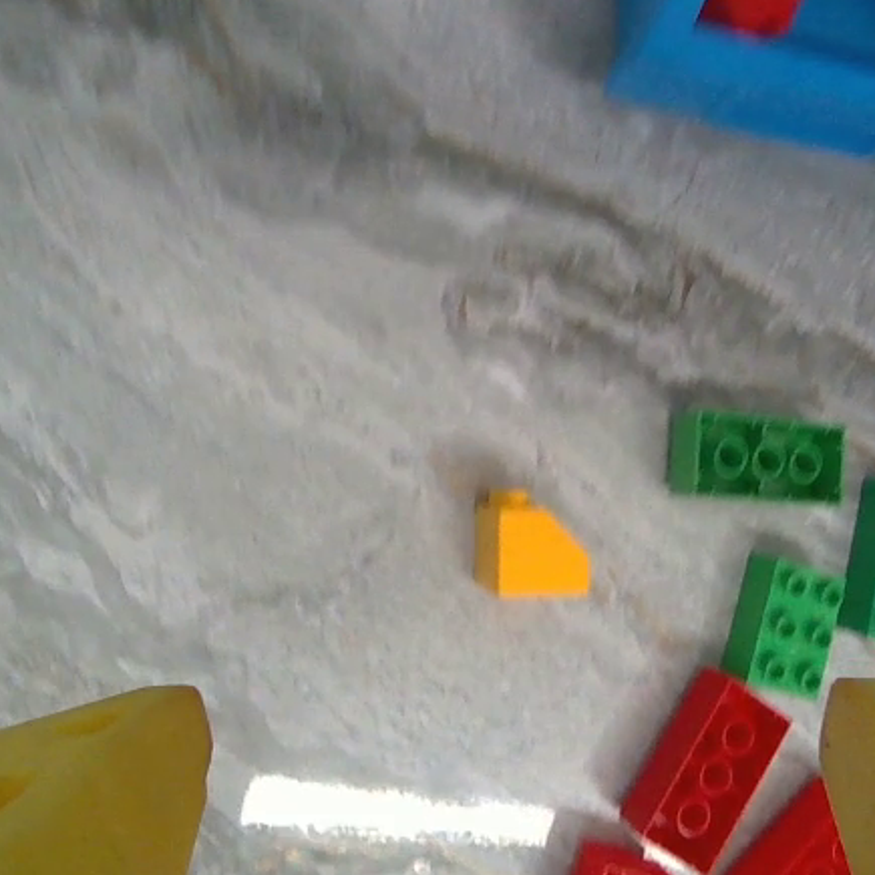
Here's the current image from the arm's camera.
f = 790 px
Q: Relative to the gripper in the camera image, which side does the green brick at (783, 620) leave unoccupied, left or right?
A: left
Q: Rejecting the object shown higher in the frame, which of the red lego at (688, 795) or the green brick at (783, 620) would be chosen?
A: the red lego
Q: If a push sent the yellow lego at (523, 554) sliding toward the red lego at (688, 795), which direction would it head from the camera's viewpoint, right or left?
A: right
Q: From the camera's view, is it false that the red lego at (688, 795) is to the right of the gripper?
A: no
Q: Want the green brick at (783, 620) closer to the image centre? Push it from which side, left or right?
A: right
